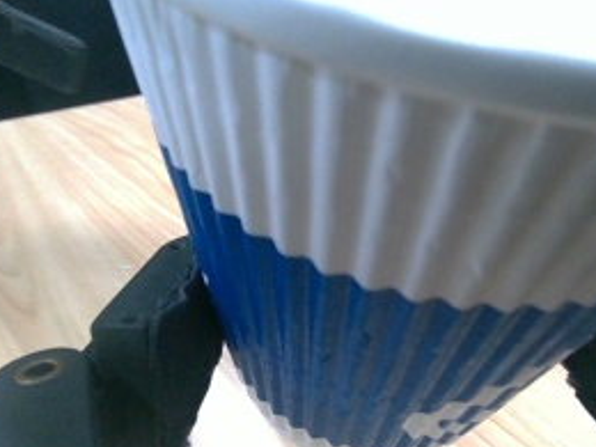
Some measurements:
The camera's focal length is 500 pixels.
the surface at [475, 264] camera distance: 43 mm
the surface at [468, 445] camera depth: 198 mm
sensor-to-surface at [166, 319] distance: 69 mm
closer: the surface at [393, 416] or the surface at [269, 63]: the surface at [269, 63]
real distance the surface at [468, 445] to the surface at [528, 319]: 176 mm
